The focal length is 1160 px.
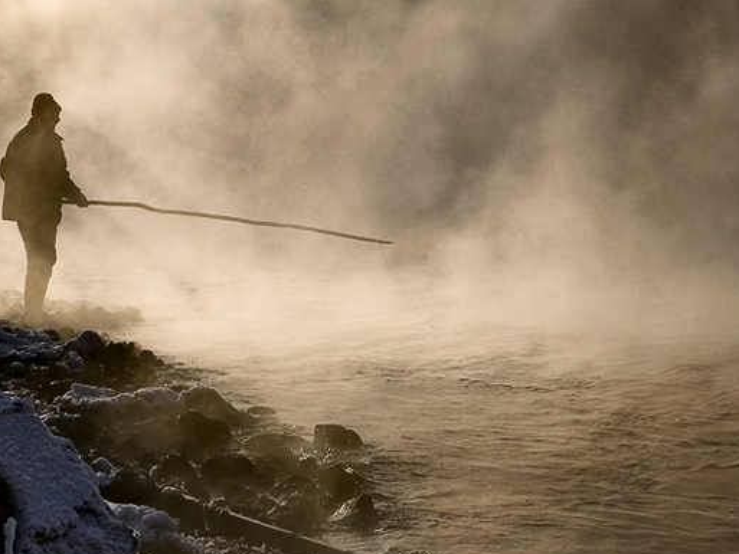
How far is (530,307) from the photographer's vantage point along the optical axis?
12.7 meters

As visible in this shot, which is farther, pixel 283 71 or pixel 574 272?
pixel 283 71

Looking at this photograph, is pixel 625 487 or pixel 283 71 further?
pixel 283 71

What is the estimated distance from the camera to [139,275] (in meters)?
16.4

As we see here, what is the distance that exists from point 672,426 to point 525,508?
1.98 meters

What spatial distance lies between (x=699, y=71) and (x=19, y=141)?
1140 centimetres

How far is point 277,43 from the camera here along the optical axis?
23.2m

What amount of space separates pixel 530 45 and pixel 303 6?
5.09 meters

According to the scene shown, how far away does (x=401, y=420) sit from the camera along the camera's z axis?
7182mm

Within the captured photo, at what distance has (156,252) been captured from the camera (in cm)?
1902

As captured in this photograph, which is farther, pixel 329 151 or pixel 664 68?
pixel 329 151

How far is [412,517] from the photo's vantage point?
5.26 meters

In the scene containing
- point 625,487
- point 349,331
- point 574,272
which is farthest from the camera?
point 574,272

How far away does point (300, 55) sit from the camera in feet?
76.2

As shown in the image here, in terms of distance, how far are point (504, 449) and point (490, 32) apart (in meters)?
15.6

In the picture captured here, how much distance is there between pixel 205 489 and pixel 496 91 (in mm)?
16285

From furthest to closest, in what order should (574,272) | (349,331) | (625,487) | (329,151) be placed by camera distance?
(329,151) > (574,272) > (349,331) > (625,487)

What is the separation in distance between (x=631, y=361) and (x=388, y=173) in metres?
12.7

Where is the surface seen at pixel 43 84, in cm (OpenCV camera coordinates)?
(-686, -408, 2465)

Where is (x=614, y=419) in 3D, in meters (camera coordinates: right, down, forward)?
(1.52, 0.89, 7.18)

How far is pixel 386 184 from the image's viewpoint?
21355 millimetres

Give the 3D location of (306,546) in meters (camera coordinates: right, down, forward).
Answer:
(-0.25, 1.06, 4.59)

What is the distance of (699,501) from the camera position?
544cm
